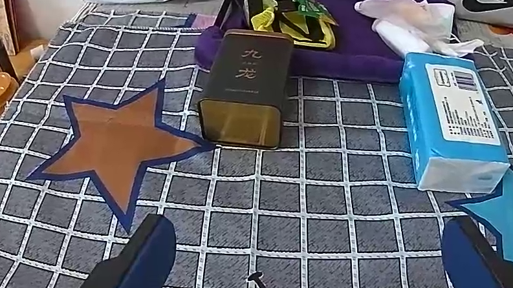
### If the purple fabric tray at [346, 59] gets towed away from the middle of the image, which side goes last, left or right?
left

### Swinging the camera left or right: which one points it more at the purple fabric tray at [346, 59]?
right

